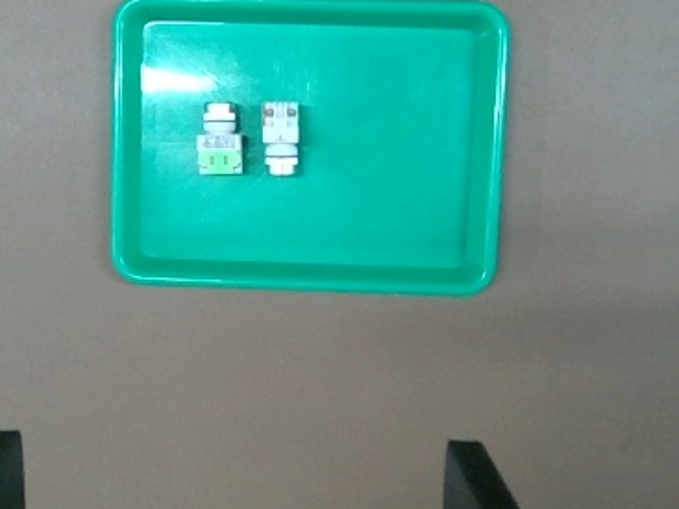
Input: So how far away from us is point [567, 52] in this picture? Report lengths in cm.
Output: 63.8
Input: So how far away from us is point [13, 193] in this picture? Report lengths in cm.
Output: 63.0
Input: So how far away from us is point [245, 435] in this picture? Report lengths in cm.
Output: 67.8
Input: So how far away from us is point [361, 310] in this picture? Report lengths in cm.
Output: 66.5
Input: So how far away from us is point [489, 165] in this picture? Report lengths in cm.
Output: 62.9
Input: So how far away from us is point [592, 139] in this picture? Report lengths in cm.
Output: 65.2
